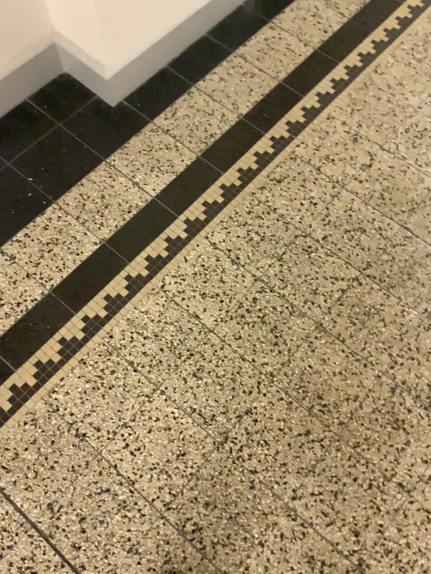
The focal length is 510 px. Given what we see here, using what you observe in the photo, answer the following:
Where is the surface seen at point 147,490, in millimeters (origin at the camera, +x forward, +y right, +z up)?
(1166, -157, -471)

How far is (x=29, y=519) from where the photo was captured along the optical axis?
3.73ft

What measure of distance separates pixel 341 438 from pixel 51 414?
2.31ft

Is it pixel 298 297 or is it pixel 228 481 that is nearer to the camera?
pixel 228 481

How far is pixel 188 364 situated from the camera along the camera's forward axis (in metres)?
1.29

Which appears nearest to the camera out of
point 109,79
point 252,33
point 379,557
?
point 379,557

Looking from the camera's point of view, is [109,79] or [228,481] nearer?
[228,481]

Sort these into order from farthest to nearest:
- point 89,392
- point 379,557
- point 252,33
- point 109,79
1. point 252,33
2. point 109,79
3. point 89,392
4. point 379,557

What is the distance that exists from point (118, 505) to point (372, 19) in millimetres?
1803

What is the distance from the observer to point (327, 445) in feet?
3.99

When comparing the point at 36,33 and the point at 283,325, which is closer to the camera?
the point at 283,325

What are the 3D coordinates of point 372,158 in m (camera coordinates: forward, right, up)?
(1.58, 0.49, 0.40)

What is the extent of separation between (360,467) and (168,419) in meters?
0.47

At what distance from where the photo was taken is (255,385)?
127 cm

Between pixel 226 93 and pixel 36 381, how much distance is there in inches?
42.5

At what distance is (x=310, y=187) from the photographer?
5.00 feet

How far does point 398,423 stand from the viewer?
1.24 metres

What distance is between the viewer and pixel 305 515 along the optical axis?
1.15 metres

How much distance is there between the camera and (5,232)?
4.69ft

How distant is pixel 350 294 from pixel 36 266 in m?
0.86

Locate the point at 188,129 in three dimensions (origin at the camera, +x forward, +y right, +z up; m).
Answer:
(1.60, -0.09, 0.50)

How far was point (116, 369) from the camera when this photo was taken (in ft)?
4.21

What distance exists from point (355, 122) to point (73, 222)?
0.95 metres
